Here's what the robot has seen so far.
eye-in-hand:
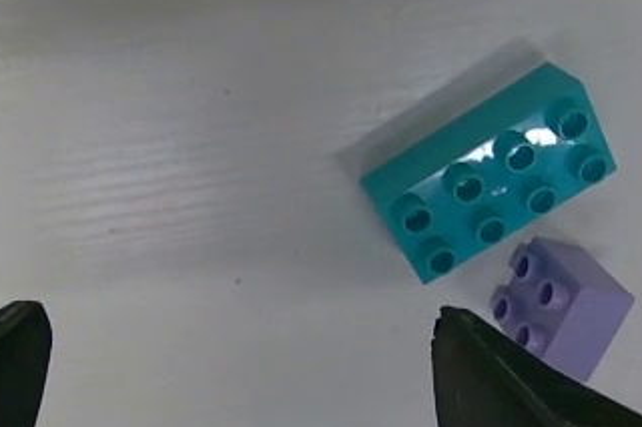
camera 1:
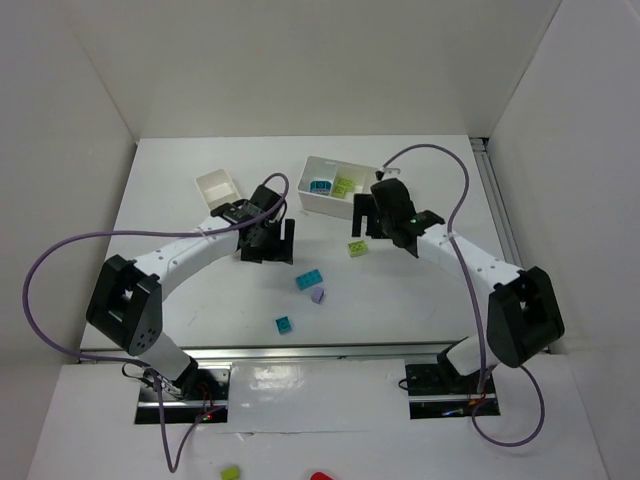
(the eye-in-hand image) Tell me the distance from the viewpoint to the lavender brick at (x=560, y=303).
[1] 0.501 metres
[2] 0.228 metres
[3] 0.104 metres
2
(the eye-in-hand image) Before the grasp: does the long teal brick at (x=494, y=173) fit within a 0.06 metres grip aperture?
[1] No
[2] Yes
2
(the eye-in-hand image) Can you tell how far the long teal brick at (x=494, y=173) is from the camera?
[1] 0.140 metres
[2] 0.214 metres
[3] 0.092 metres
2
